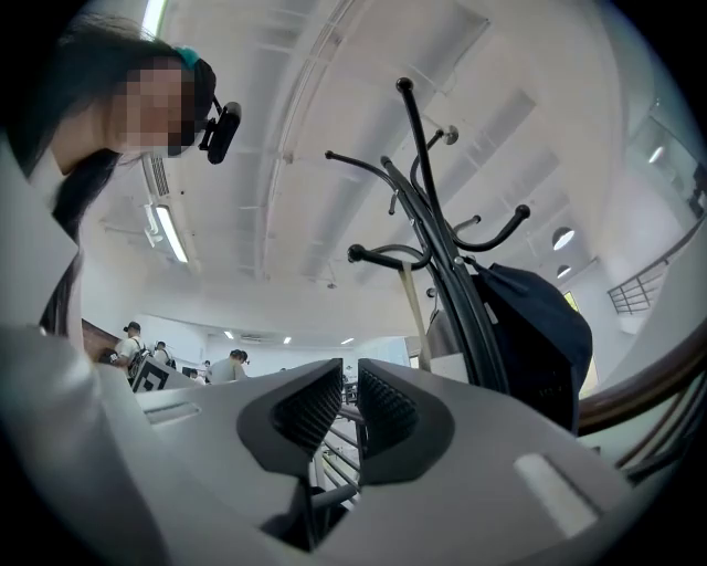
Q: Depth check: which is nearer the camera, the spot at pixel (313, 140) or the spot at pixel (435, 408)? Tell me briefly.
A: The spot at pixel (435, 408) is nearer.
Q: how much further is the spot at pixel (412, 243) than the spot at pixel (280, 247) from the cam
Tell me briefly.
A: The spot at pixel (412, 243) sits 0.55 metres further back.
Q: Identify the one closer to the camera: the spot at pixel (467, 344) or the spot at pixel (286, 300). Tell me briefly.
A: Looks like the spot at pixel (467, 344).
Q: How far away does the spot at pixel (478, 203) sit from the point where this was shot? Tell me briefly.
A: The camera is 2.64 metres from the spot at pixel (478, 203).
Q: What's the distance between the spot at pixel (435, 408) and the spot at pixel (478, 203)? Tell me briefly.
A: Just about 3.86 metres.
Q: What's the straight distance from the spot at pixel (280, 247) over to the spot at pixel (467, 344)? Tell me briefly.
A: It comes to 3.36 metres.
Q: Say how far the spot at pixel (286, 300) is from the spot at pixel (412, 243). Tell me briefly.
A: The distance is about 3.16 metres.
